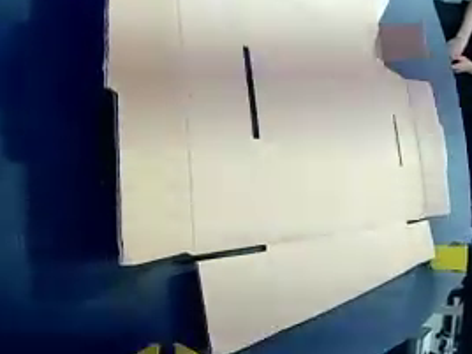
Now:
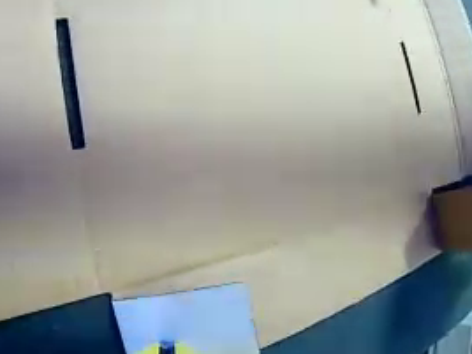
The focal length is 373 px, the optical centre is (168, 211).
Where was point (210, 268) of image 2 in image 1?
[305, 231]
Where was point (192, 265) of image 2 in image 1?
[297, 226]
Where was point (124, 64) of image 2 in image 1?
[274, 83]
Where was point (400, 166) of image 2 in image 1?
[388, 196]
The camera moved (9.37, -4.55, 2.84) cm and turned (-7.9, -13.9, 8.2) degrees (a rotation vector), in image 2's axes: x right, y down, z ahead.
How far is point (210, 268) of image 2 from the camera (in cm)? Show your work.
Same point in image 1: (305, 231)
Lens distortion: too large to triangulate
Estimated depth ≈ 12.7 cm
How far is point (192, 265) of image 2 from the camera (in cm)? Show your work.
Same point in image 1: (297, 226)
Lens distortion: too large to triangulate
Estimated depth ≈ 12.5 cm
